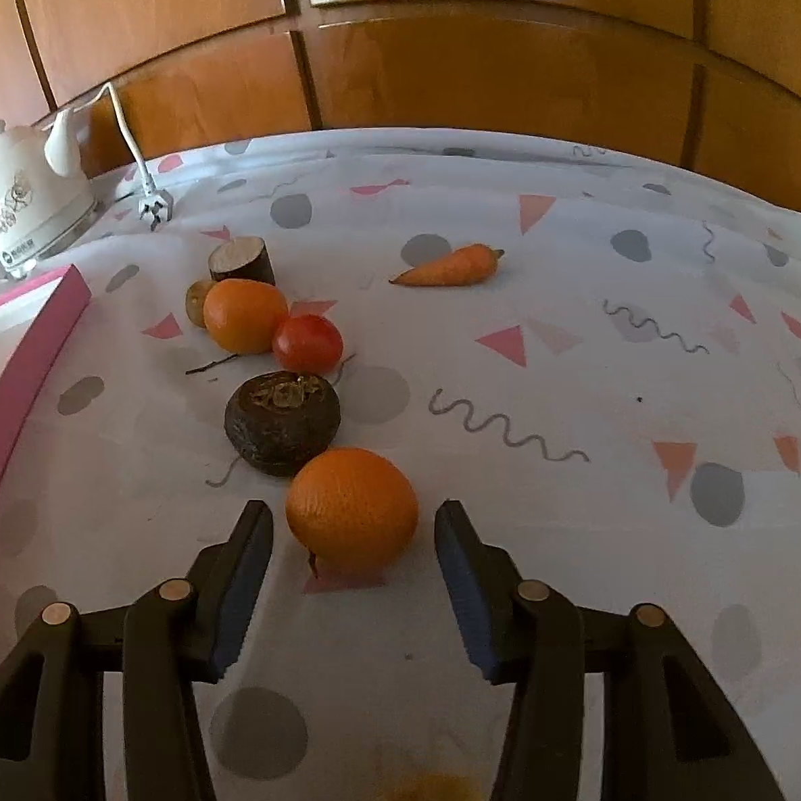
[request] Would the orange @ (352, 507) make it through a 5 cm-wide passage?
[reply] yes
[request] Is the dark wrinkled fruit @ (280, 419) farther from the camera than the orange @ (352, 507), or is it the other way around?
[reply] dark wrinkled fruit
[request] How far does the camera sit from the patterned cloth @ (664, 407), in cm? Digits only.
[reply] 14.9
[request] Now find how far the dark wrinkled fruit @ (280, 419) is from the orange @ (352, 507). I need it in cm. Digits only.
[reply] 4.9
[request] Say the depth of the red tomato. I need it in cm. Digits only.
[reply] 17.3
